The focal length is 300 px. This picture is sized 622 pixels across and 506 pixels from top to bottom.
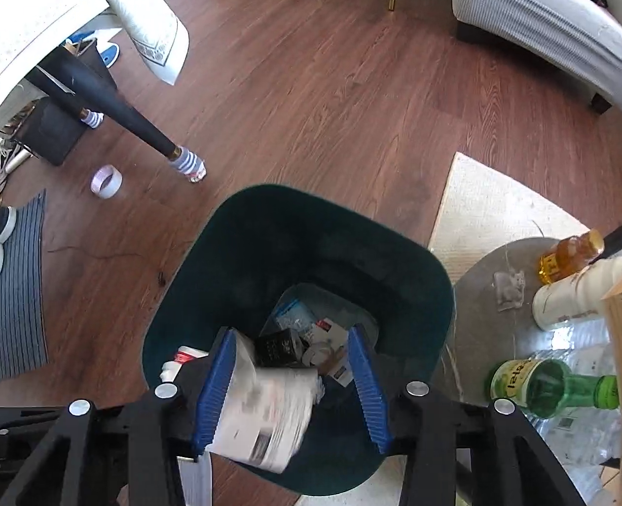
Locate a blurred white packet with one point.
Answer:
(265, 419)

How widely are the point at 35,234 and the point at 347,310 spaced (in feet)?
3.02

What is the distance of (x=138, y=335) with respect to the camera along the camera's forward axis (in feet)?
1.69

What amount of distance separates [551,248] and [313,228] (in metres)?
0.36

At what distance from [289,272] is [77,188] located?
70.1cm

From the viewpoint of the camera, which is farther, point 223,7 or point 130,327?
point 223,7

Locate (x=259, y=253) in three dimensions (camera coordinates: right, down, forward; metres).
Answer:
(-0.062, 0.001, 0.359)

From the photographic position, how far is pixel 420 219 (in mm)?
539

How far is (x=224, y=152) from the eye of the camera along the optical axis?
2.084 feet

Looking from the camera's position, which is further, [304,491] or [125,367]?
[125,367]

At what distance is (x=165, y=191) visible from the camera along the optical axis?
61.8 centimetres

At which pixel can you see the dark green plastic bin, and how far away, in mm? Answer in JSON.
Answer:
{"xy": [292, 266], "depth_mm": 450}

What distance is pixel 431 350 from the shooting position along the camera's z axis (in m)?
0.22

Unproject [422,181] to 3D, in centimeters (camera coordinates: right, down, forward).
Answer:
(22.4, -14.2, 56.5)

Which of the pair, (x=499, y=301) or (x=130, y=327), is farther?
(x=130, y=327)

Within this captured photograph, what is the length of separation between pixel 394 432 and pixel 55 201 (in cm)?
101.6

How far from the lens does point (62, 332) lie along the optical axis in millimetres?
531

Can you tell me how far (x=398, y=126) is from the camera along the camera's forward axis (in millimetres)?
615

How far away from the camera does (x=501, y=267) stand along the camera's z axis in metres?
0.36
